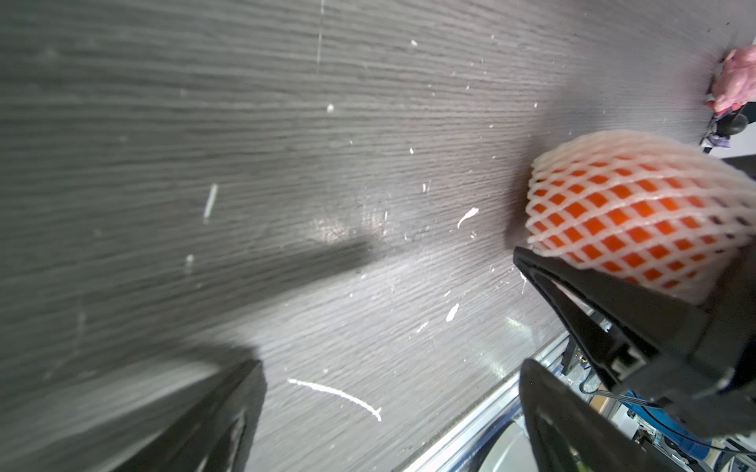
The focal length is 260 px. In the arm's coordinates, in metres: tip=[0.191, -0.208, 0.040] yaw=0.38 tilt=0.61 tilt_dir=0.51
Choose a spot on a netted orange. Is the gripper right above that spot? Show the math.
Netted orange: pixel (605, 220)
Where the gripper would land: (349, 329)
Offset right in the picture ≈ 0.112 m
Offset up in the picture ≈ 0.037 m
Picture right, in the arm's axes = (cos(yaw), sin(yaw)) = (cos(0.38), sin(0.38)) = (0.929, 0.371)
Picture up, in the arm's axes = (-sin(yaw), cos(yaw)) = (-0.371, 0.929)
Move = offset right × picture right + offset up × picture up = 0.112 × (0.929, 0.371) + 0.037 × (-0.371, 0.929) = (0.090, 0.076) m
New position = tip + move = (0.191, -0.208) + (0.090, 0.076) = (0.281, -0.132) m
Length of the move = √(0.090² + 0.076²) = 0.118 m
Lined up (within 0.02 m)? 0.118 ≥ 0.02, so no
